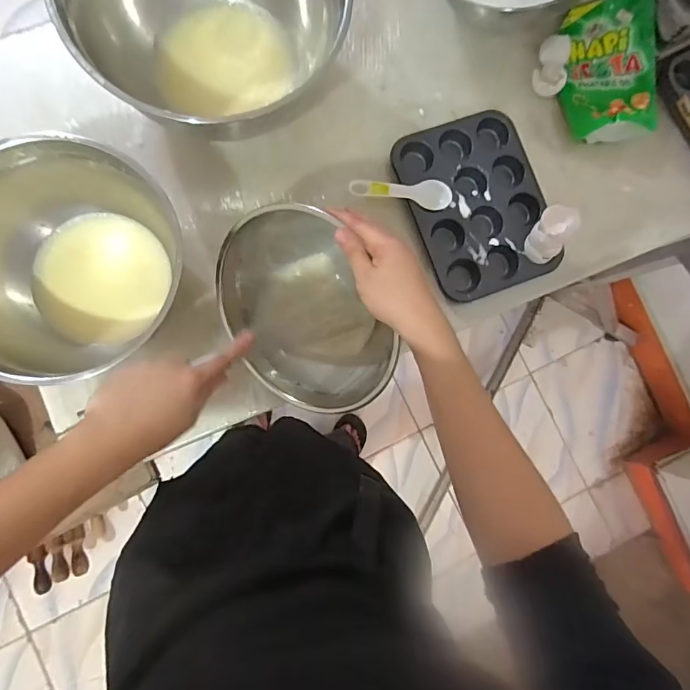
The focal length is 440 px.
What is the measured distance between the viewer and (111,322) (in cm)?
55.8

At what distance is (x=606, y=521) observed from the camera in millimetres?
1371

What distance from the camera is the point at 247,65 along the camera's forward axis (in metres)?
0.59

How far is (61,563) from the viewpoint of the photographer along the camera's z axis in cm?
108.4

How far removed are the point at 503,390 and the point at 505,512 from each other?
1088 millimetres

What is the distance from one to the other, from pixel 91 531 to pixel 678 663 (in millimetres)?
1649

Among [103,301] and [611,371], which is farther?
[611,371]

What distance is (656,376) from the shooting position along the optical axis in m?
1.31

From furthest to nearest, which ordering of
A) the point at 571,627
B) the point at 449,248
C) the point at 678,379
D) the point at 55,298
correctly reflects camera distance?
the point at 678,379 → the point at 449,248 → the point at 55,298 → the point at 571,627

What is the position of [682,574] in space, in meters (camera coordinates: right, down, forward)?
(0.955, 0.646, 1.269)

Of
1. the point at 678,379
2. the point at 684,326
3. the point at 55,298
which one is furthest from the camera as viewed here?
the point at 678,379

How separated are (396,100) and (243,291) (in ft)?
1.22

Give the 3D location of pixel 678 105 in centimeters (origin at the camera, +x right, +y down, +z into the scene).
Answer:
(50.2, -36.2, 64.2)

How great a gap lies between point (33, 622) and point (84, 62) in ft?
4.55

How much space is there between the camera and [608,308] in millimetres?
1266

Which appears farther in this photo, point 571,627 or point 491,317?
point 491,317

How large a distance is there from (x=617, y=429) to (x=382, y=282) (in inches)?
52.04

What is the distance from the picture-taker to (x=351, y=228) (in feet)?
1.27

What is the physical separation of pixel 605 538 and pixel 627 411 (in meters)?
0.40

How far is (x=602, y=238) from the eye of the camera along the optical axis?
0.65 metres

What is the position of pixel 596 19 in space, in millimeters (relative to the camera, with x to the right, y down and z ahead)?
(372, -482, 626)

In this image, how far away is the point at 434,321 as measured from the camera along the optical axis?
1.175 ft
